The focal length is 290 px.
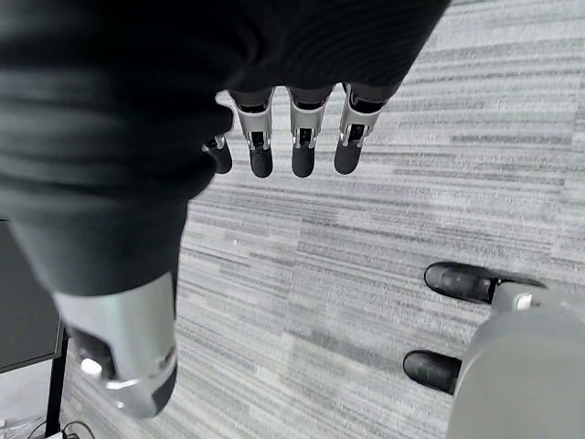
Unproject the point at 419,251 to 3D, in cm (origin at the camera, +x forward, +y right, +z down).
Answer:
(57.2, 28.2, 3.8)

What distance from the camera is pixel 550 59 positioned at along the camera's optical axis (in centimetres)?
48.5

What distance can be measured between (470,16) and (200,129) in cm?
72.6

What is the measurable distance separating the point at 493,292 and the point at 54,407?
1608 millimetres

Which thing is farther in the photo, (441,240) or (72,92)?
(441,240)

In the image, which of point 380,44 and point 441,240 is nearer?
point 380,44

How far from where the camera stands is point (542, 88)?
1.608 ft

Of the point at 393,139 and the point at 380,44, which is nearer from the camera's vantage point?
the point at 380,44

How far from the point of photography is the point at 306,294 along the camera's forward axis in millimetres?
690

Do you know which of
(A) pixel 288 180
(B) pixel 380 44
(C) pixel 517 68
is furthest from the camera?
(A) pixel 288 180

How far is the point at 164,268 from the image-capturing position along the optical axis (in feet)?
0.224

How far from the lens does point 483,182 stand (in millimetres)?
526

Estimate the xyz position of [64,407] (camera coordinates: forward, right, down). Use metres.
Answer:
(1.263, -0.932, 0.771)

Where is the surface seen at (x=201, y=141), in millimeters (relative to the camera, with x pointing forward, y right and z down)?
(66, -17, -21)

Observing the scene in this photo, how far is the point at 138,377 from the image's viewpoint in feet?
0.241

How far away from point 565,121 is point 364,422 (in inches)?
26.57

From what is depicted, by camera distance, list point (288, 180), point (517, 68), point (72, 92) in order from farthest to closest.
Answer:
point (288, 180) → point (517, 68) → point (72, 92)

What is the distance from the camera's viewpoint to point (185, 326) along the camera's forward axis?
905 millimetres

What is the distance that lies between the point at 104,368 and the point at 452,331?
24.39 inches

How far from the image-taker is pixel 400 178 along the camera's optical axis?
0.590 m

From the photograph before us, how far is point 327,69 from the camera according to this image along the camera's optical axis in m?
0.081

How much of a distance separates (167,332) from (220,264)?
0.776 metres

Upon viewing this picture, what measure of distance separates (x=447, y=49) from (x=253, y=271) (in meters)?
0.641
